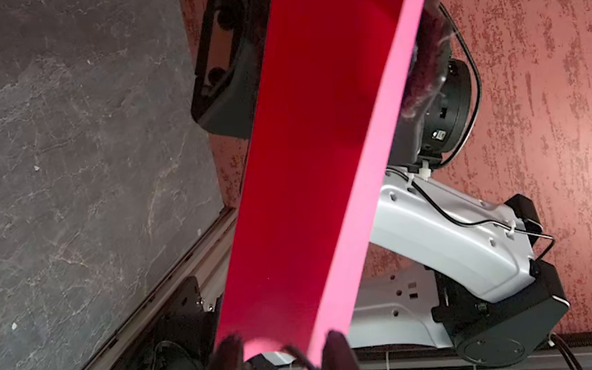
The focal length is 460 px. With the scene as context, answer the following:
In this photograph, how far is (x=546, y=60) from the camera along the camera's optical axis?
2.323ft

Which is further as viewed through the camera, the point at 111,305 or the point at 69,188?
the point at 111,305

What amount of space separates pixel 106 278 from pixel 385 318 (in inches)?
11.55

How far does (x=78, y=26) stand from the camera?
1.626 feet

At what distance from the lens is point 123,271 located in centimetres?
54.6

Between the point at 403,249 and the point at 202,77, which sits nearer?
the point at 202,77

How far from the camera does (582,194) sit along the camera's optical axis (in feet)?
2.495

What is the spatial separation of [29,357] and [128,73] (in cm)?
31.6

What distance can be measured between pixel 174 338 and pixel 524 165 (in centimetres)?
57.7

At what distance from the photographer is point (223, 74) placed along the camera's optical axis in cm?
17.4

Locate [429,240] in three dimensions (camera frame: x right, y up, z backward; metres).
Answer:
(0.100, -0.036, -0.367)

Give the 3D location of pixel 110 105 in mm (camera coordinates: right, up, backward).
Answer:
(-223, 91, -543)

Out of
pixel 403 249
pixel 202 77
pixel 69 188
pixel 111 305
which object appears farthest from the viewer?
pixel 111 305

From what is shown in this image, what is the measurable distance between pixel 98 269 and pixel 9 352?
0.399 ft

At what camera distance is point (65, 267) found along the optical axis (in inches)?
18.14

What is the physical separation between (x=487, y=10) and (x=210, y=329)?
1.923ft

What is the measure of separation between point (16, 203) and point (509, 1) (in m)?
0.701

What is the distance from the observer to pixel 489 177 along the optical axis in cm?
78.0

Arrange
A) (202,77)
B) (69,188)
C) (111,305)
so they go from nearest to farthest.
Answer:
(202,77) → (69,188) → (111,305)

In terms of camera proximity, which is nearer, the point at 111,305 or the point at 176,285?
the point at 111,305

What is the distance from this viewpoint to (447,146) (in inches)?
10.73

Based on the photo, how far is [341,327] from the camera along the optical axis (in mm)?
148

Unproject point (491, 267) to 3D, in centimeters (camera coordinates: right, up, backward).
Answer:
(15.4, -5.7, -38.9)
